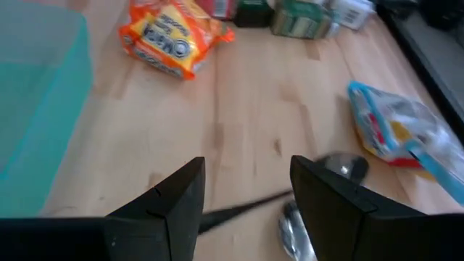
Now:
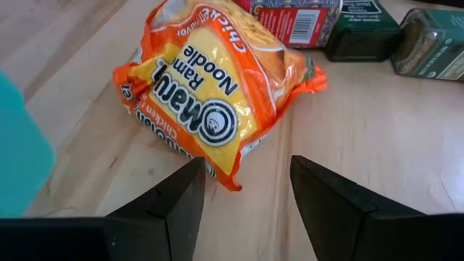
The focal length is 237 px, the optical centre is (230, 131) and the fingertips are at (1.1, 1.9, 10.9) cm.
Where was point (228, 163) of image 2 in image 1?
[188, 66]
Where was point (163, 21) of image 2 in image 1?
[142, 1]
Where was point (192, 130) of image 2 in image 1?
[169, 53]
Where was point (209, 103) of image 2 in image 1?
[177, 40]
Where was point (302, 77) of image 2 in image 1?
[220, 32]
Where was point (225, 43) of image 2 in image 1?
[181, 13]
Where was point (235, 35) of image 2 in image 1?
[185, 9]
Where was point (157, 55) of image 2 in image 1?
[142, 19]
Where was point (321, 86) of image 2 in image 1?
[231, 38]
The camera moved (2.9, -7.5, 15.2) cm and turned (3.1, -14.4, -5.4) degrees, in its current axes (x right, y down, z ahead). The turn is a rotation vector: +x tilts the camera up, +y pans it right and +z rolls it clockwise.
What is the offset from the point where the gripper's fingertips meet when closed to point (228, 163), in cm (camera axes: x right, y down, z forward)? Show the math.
Match in image 1: (188, 66)
Lens distortion: small
Corrected for the turn = (188, 66) rotated by (-3.1, 14.4, 5.4) degrees = (254, 79)
Disparity in y = 79 - 163 = -84 px
Pixels from centre = 79 - 131 = -52 px
Depth = (focal length * move down - pixels from centre * move ahead) / disparity = (237 * (-7.5) - (-52) * 15.2) / (-84) = (-1777.5 - (-790.4)) / (-84) = -987.1 / (-84) = 11.8 cm
Right of the camera = (x - centre x) * depth / focal length = (228 - 230) * 11.8 / 237 = -0.1 cm
Down from the camera = (y - centre y) * depth / focal length = (163 - 131) * 11.8 / 237 = 1.6 cm
From the fingertips = (right, down, depth) - fingertips = (-0.1, 1.6, 11.8) - (1.1, 1.9, 10.9) = (-1.2, -0.3, 0.9) cm
Between the fingers? maybe
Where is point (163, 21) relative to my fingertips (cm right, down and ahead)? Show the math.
Match in image 1: (142, 1)
Lens distortion: small
Corrected for the turn = (142, 1) rotated by (-3.1, 14.4, 5.4) degrees = (217, 19)
Disparity in x = 217 - 163 = 54 px
Pixels from centre = 217 - 230 = -13 px
Depth = (focal length * move right - pixels from centre * move ahead) / disparity = (237 * 2.9 - (-13) * 15.2) / 54 = (687.3 - (-197.6)) / 54 = 884.9 / 54 = 16.4 cm
Right of the camera = (x - centre x) * depth / focal length = (163 - 230) * 16.4 / 237 = -4.6 cm
Down from the camera = (y - centre y) * depth / focal length = (21 - 131) * 16.4 / 237 = -7.6 cm
From the fingertips = (right, down, depth) - fingertips = (-4.6, -7.6, 16.4) - (1.1, 1.9, 10.9) = (-5.7, -9.5, 5.5) cm
Between the fingers? no
